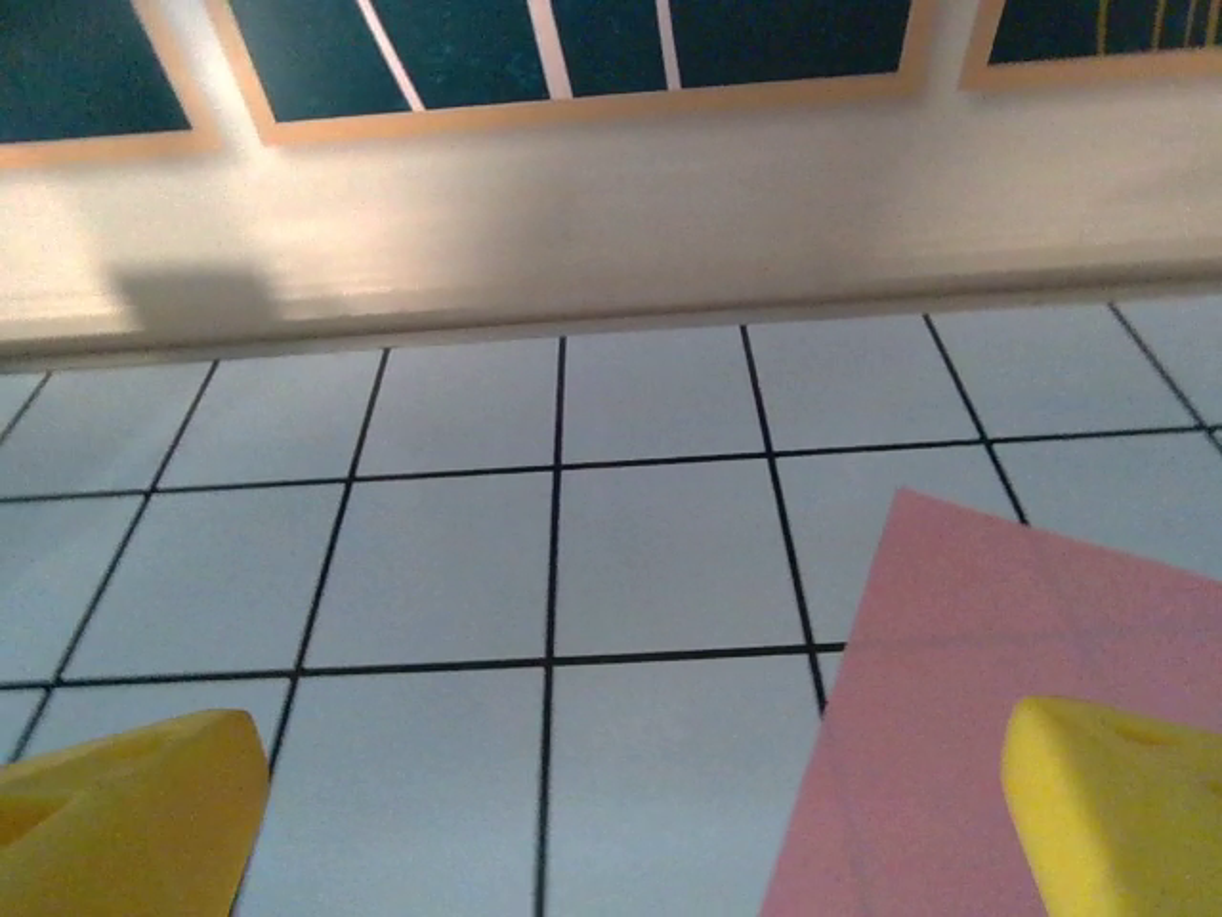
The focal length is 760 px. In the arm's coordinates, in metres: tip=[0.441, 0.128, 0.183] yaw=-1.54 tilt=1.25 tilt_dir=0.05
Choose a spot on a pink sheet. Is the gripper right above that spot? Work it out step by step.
Pink sheet: pixel (986, 612)
Spot straight below the gripper: below the image
Offset right in the image: about 0.131 m
Offset up in the image: about 0.124 m
Image right, in the arm's axes = (cos(yaw), sin(yaw)) = (cos(-1.54), sin(-1.54)) = (0.031, -1.000)
Image up, in the arm's axes = (-sin(yaw), cos(yaw)) = (1.000, 0.031)
Move = offset right * image right + offset up * image up = 0.131 * (0.031, -1.000) + 0.124 * (1.000, 0.031) = (0.128, -0.127) m
New position = tip + move = (0.441, 0.128) + (0.128, -0.127) = (0.569, 0.001) m
Length of the move = sqrt(0.128^2 + (-0.127)^2) = 0.180 m
Lined up (within 0.02 m)? 0.180 >= 0.02, so no
